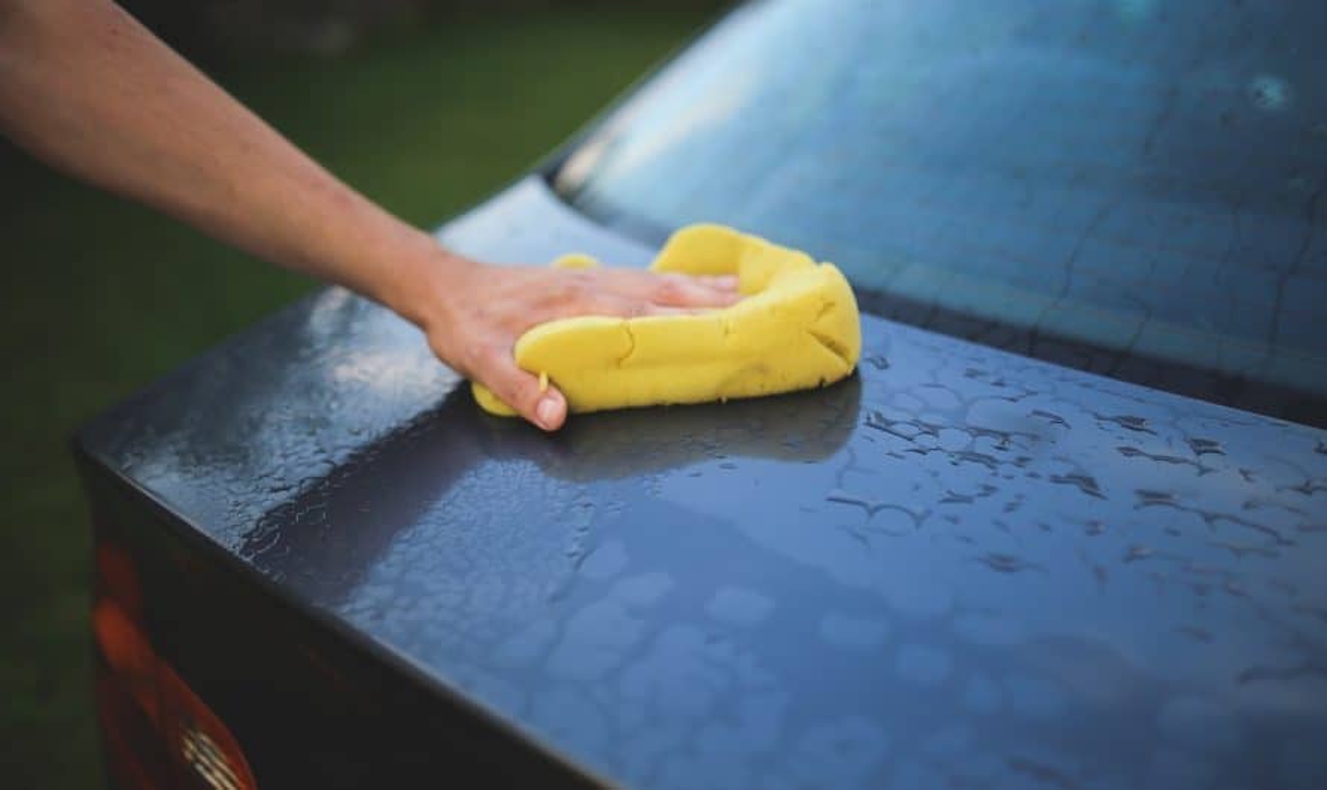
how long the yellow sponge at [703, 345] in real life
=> It measures roughly 210 millimeters.
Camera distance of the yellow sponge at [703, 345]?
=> 705 millimeters from the camera.
